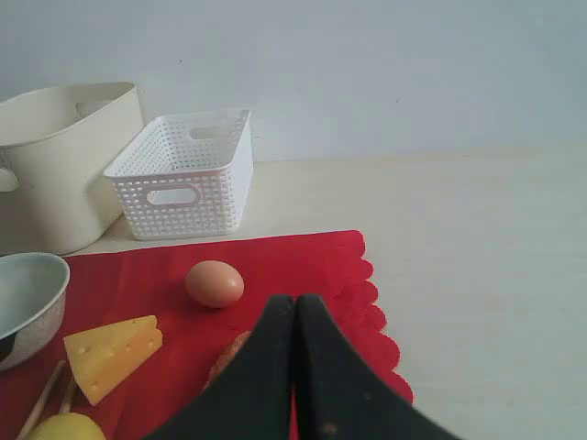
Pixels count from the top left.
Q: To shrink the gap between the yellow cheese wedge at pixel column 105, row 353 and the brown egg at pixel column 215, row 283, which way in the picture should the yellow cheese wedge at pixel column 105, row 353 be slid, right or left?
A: Right
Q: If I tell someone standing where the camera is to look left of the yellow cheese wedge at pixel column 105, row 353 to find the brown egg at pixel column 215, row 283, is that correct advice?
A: No
